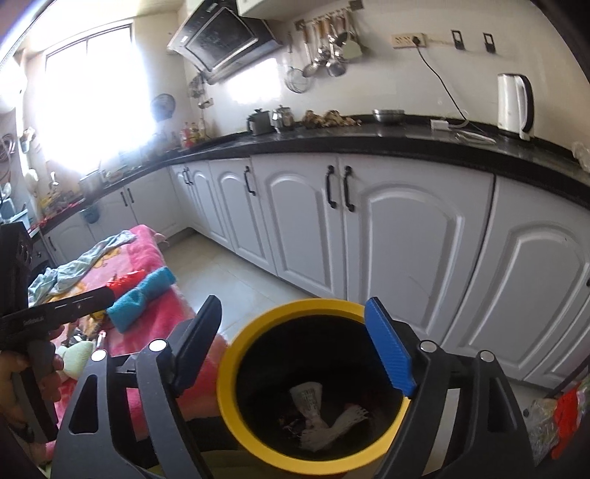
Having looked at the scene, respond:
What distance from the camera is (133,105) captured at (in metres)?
1.56

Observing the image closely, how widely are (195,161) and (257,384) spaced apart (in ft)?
4.04

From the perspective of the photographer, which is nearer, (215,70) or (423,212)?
(423,212)

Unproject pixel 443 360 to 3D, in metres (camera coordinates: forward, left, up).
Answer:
(0.063, -0.056, -0.044)

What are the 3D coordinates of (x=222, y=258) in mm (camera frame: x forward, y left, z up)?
(1530, 498, -113)

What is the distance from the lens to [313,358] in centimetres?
40.1

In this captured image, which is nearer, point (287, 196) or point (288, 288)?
point (287, 196)

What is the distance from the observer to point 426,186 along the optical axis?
1.395 feet

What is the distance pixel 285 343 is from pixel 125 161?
233.1cm

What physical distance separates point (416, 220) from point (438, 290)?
0.21 metres

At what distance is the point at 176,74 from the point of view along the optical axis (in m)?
1.74

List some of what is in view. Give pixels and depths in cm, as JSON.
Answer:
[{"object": "bin", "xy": [257, 324], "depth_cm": 32.9}]

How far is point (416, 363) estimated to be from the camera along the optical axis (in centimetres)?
6.9

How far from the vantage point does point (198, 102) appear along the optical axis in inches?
73.43

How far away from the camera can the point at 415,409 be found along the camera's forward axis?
0.149 feet

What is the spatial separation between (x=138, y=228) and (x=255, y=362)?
0.72 m

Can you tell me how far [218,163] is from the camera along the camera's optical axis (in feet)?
3.29

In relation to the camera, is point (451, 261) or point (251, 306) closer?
point (451, 261)
